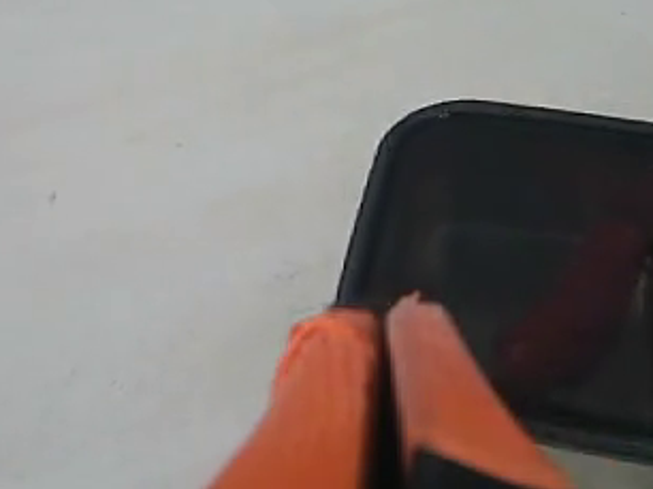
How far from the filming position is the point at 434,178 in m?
0.451

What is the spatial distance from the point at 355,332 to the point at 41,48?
0.510 metres

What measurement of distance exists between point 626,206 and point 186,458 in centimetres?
20.8

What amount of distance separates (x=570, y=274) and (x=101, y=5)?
320 mm

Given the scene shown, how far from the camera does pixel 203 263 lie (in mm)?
476

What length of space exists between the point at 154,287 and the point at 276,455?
0.387 m

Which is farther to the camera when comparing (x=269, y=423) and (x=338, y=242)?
(x=338, y=242)

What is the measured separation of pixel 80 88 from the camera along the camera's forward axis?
1.822 feet

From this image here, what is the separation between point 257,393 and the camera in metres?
0.432

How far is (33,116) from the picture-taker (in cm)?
54.1

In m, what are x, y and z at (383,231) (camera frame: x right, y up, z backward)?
(0.021, 0.005, -0.398)

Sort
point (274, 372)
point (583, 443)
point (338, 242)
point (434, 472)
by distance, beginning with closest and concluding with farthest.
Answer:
1. point (434, 472)
2. point (583, 443)
3. point (274, 372)
4. point (338, 242)

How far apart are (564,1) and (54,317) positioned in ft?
1.123

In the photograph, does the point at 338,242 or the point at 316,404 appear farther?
the point at 338,242

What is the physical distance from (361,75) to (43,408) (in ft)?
0.785

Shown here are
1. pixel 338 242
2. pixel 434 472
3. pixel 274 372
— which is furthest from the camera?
pixel 338 242

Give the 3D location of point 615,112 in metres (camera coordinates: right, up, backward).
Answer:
(0.151, 0.068, -0.540)

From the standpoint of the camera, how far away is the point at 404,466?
94 millimetres

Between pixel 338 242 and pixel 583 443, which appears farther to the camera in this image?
pixel 338 242

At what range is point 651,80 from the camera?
0.556 meters

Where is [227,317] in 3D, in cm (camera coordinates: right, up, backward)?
(-4.2, -3.0, -45.7)

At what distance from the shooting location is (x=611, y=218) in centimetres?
45.4

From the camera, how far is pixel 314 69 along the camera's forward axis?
22.26 inches
